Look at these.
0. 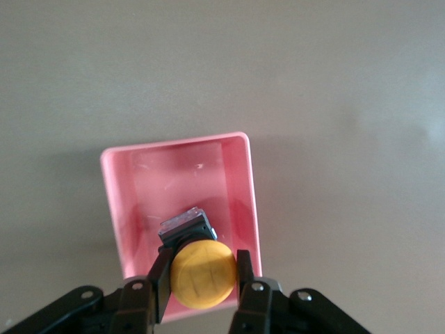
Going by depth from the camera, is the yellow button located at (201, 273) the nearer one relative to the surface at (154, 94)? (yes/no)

Yes.

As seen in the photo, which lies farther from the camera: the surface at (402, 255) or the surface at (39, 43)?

The surface at (402, 255).

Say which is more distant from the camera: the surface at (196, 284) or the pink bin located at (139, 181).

The pink bin located at (139, 181).

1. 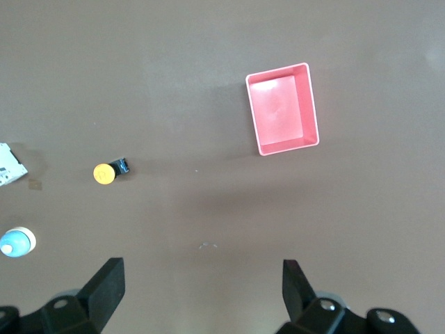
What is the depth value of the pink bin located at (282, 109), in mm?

About 538 millimetres.

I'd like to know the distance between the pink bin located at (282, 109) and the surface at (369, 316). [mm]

About 478 millimetres.

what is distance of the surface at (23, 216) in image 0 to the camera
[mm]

About 248 millimetres.

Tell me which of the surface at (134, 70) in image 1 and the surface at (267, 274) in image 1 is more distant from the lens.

The surface at (267, 274) in image 1.

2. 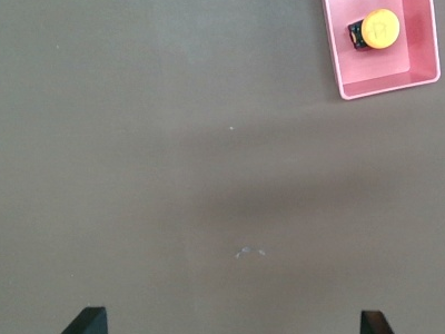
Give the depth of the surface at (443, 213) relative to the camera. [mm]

About 549 millimetres.

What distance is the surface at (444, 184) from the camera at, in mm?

About 539 millimetres.

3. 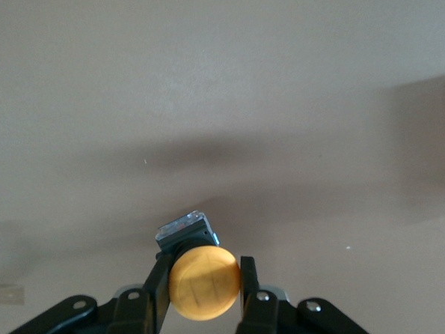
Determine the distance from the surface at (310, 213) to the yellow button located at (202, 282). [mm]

About 183 millimetres.

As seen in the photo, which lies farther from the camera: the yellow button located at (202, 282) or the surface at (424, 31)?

The surface at (424, 31).

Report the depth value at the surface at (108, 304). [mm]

About 117 millimetres.

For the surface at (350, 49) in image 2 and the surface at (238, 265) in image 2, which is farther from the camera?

The surface at (238, 265) in image 2.

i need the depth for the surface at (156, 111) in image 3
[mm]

About 273 millimetres.

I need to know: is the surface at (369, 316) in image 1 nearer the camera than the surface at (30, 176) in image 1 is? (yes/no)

Yes.

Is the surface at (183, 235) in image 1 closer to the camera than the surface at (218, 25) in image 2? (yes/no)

No.

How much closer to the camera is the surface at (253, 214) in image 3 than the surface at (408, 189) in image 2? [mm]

251 millimetres.

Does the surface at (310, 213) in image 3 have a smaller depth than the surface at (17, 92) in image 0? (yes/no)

No.

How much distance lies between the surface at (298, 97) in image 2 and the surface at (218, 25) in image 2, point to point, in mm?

About 130 millimetres.

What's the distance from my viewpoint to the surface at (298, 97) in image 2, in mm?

About 529 millimetres.

